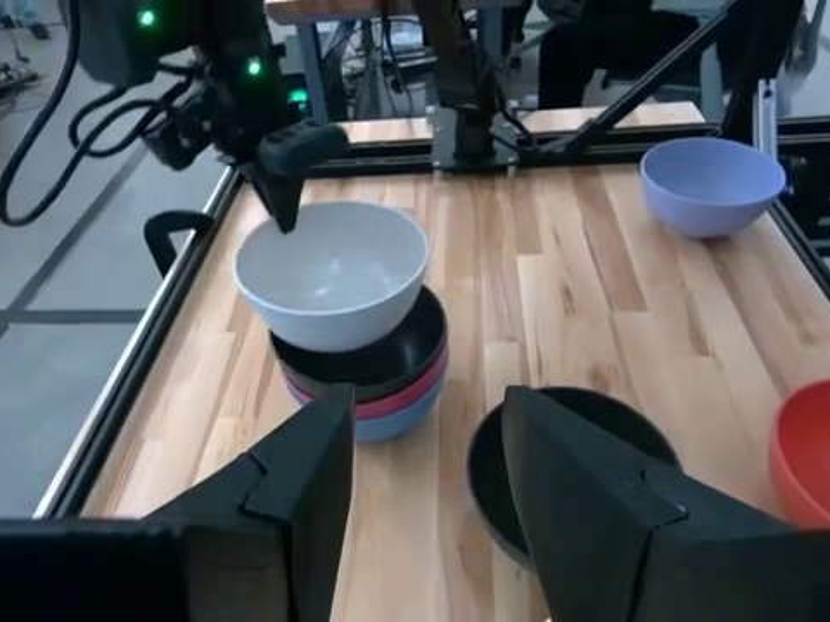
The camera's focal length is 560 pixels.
What lateral offset do the fingertips have to make up to be aligned with the black round bowl at <597, 406>? Measure in centimetres. Answer in JSON. Count left as positive.
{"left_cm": -15.8}
Robot, how far forward along the gripper's axis is the black round bowl at <597, 406> from your fingertips? Measure in centimetres. Answer in JSON.
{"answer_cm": 30.4}
Determine whether the white bowl at <327, 277> is within 20 cm of the end-effector fingertips. Answer in JSON.
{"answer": false}
